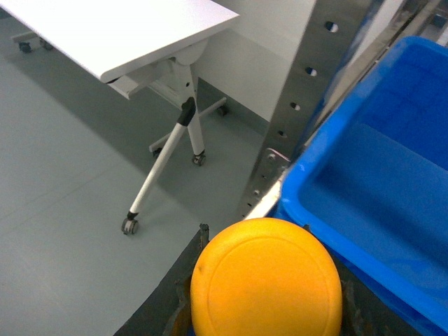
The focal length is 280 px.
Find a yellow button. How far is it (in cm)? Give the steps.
Pixel: (266, 276)
Endpoints: (192, 277), (338, 277)
Size in the image = 338 - 192 = 146 px
Real size ≈ 3.6 cm
Depth = focal length · real size / size in the image = 280 · 3.6 / 146 = 6.9 cm
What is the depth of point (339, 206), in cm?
43.2
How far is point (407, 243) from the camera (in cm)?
41.3
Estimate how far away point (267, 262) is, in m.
0.07
